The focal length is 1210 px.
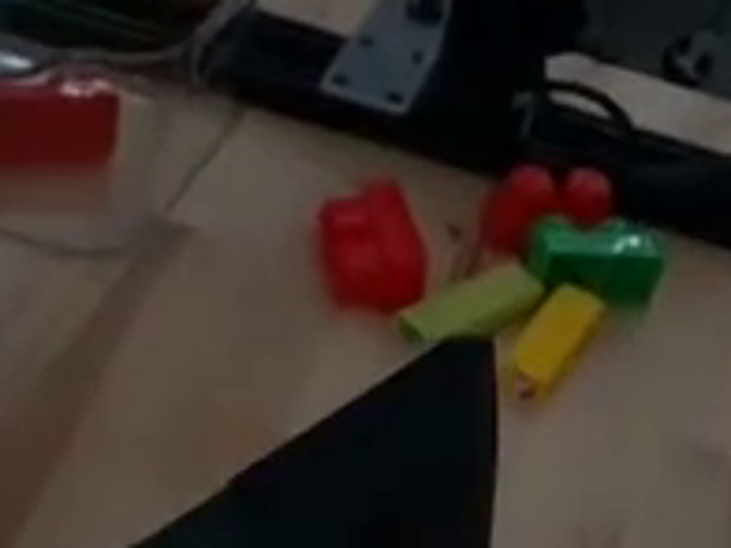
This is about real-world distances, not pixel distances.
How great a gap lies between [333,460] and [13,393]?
16.96 inches

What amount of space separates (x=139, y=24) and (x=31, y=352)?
257 millimetres

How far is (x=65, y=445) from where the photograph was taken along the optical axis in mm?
478

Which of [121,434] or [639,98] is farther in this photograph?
[639,98]

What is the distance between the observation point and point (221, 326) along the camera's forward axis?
542mm

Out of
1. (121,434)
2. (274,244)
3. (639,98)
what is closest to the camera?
(121,434)

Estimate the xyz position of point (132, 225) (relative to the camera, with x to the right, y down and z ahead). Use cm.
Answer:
(-10.1, -2.3, 58.4)

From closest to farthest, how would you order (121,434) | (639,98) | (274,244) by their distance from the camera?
1. (121,434)
2. (274,244)
3. (639,98)

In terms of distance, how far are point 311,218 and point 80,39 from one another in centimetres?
17.8

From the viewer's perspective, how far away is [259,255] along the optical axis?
0.58 m

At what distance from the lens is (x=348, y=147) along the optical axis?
26.39 inches

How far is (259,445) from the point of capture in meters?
0.49

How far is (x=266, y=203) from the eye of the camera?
2.034 ft

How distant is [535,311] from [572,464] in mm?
96

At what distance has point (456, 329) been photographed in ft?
1.79

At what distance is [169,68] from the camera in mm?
683

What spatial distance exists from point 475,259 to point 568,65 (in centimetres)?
23.0

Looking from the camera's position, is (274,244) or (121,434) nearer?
(121,434)

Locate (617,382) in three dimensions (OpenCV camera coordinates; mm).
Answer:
(116, 50, 553)

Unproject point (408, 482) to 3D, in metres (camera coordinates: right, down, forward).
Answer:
(0.003, 0.013, 0.080)

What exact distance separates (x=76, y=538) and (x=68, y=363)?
0.09 metres

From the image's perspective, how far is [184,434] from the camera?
491 millimetres
